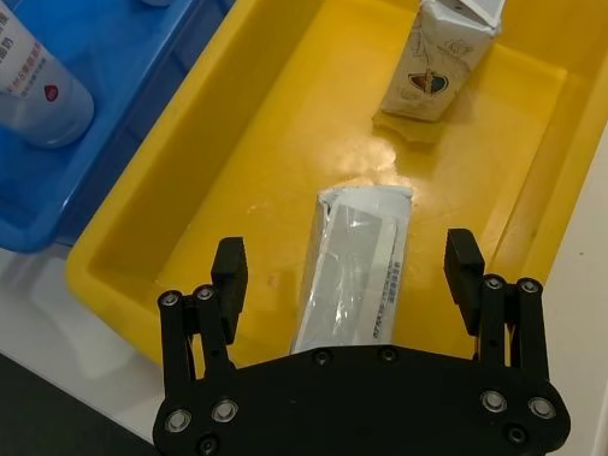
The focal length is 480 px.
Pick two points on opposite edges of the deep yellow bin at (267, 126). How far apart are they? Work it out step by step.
True span ≈ 18.0 cm
Opposite edges: (207, 46), (548, 272)
Apparent span = √((548 − 207)² + (272 − 46)²) = 409 px
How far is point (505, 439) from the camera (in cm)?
10.0
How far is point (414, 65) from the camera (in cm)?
22.0
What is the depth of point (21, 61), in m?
0.230
